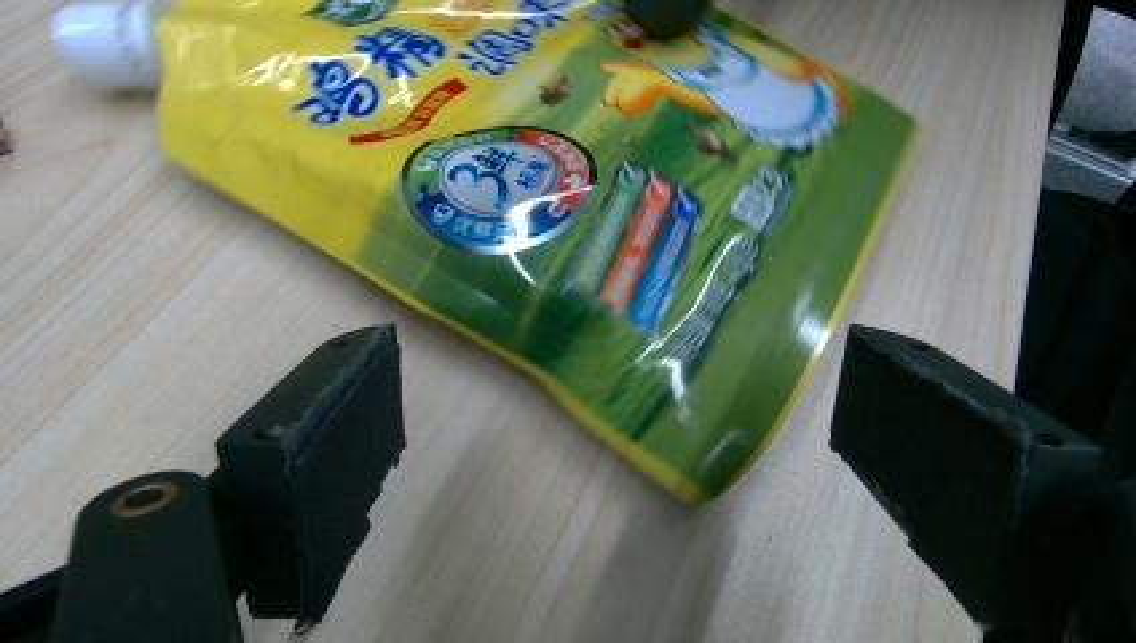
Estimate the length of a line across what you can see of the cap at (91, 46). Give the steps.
Actual size ≈ 2.4 cm
Endpoints: (57, 46), (154, 46)
Apparent size = 154 − 57 = 97 px
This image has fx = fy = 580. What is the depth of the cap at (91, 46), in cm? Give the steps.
Depth = focal length × actual size ÷ apparent size = 580 × 2.4 ÷ 97 = 14.4 cm
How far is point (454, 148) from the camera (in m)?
0.129
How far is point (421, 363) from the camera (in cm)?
13.1
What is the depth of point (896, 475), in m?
0.080
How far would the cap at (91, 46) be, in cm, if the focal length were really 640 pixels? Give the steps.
Depth = focal length × actual size ÷ apparent size = 640 × 2.4 ÷ 97 = 15.8 cm
